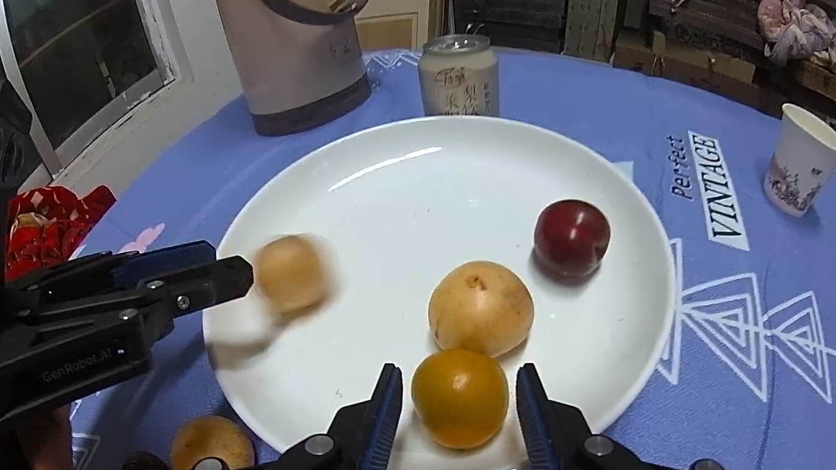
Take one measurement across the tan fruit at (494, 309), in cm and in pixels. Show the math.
Actual size ~ 4.4 cm
Edge pixels: (430, 298), (533, 316)
Size in the image = sqrt((533 - 430)**2 + (316 - 298)**2) = 105 px
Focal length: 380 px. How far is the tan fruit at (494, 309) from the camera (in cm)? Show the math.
Depth = focal length * actual size / size in the image = 380 * 4.4 / 105 = 15.9 cm
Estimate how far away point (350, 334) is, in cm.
18.6
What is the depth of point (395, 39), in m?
1.102
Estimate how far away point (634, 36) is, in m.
1.052
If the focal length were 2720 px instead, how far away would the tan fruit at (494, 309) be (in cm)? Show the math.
Depth = focal length * actual size / size in the image = 2720 * 4.4 / 105 = 114.0 cm
